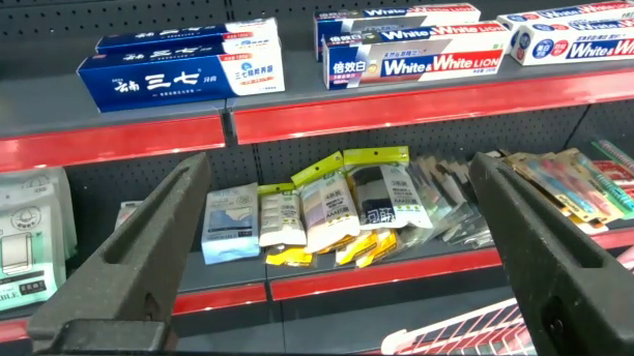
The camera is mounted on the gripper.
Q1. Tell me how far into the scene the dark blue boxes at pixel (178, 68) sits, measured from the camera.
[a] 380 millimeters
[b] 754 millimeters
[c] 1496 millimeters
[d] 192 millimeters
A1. a

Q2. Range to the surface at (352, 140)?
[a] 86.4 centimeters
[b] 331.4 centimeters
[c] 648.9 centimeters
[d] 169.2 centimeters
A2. a

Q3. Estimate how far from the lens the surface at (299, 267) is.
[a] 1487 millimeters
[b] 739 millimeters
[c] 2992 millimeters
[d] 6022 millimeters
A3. b

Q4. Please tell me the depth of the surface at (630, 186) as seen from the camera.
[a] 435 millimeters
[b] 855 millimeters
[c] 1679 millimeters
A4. b

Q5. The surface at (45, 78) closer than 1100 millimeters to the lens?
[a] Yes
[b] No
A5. a

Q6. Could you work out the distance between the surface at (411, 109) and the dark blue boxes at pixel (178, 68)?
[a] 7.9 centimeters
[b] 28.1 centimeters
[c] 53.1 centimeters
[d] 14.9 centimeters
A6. b

